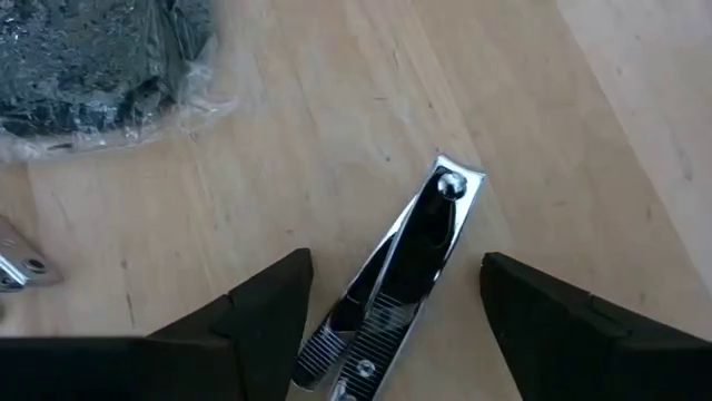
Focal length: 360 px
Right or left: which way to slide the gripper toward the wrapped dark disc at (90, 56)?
Left.
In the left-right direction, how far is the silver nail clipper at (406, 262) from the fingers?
0.3 centimetres to the right.
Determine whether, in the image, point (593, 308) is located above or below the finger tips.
Below.
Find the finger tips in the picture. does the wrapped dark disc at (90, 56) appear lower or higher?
Higher.
